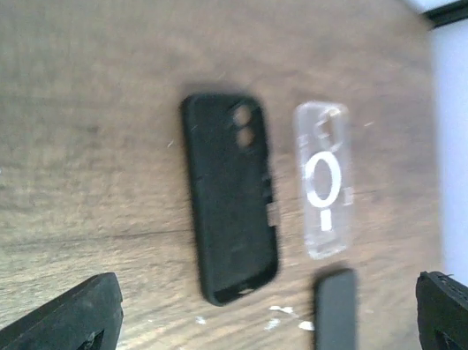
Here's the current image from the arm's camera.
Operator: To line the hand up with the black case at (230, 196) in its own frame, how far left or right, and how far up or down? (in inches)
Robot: Shift 1.0in to the left and 2.3in down.
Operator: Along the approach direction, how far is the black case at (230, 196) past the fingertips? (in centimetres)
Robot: About 15.8cm.
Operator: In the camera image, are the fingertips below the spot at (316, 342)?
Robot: No.
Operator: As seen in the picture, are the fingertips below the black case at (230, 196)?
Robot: Yes.
